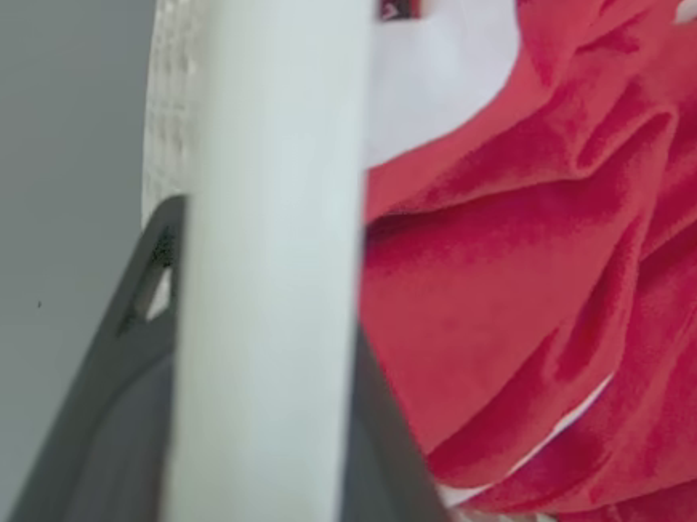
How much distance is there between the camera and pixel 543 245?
0.158 m

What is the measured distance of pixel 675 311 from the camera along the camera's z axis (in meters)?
0.197

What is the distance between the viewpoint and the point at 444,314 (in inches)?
6.26

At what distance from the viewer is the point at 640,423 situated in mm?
200

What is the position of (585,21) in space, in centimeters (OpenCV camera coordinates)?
(3.8, -3.9, 13.3)

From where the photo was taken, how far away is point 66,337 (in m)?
0.206

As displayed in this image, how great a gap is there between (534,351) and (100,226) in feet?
0.363

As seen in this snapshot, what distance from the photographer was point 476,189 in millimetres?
145

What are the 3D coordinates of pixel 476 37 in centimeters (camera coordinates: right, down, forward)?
(1.8, -3.3, 11.6)

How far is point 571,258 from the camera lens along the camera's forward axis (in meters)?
0.159

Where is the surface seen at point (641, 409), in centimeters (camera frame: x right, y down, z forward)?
(6.5, 3.3, 19.8)

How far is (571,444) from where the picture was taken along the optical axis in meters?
0.200

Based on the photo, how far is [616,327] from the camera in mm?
179
